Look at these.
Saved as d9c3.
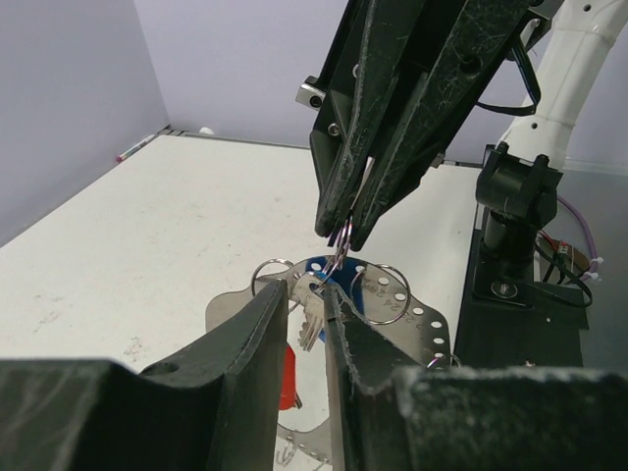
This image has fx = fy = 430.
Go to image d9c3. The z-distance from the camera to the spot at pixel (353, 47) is 18.3 cm.
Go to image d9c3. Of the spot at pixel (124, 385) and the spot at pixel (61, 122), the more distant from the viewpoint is the spot at pixel (61, 122).
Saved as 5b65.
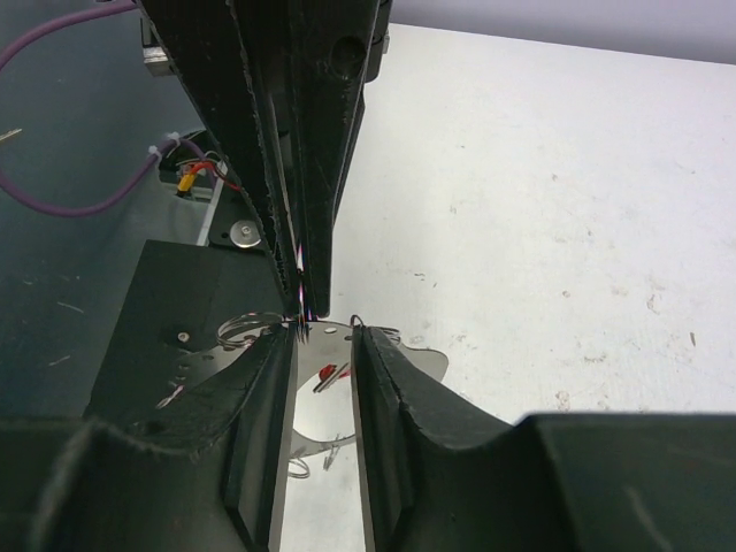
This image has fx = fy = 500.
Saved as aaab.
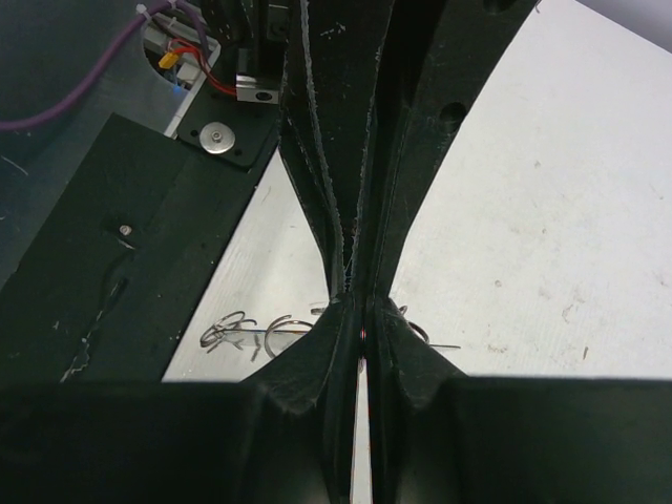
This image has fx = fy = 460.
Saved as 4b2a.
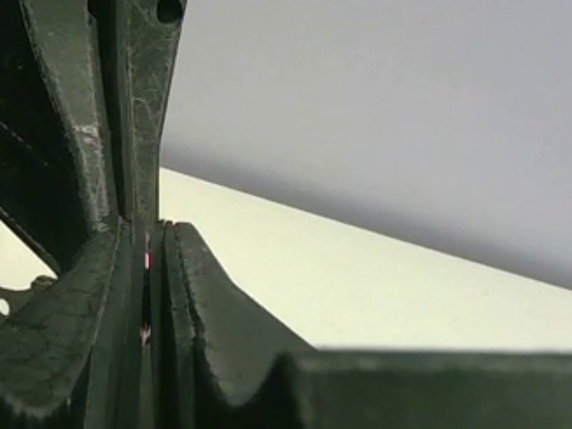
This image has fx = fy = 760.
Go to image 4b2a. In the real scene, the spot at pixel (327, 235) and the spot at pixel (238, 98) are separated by 16.2 cm, point to point.
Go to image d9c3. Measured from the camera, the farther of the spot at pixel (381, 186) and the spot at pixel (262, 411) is the spot at pixel (381, 186).
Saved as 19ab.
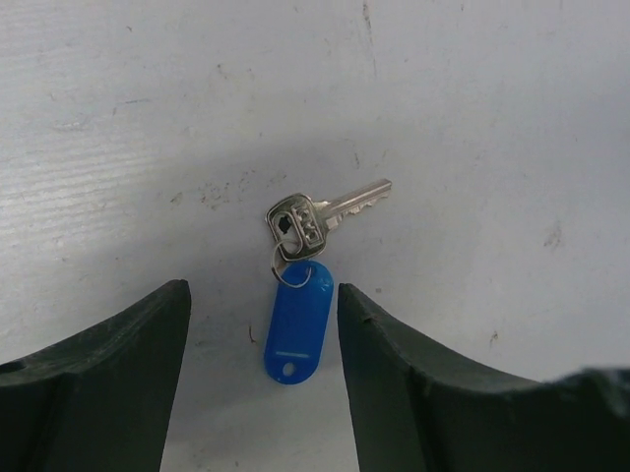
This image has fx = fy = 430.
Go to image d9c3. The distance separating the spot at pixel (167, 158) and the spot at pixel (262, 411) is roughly 87.0 cm.
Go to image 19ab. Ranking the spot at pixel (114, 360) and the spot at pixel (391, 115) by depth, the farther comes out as the spot at pixel (391, 115).
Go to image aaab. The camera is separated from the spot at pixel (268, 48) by 32.5 cm.
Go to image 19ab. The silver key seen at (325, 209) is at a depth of 16.1 cm.
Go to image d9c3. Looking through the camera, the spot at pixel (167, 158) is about 88.5 cm away.
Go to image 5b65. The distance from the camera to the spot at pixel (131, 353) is 37.6 cm.
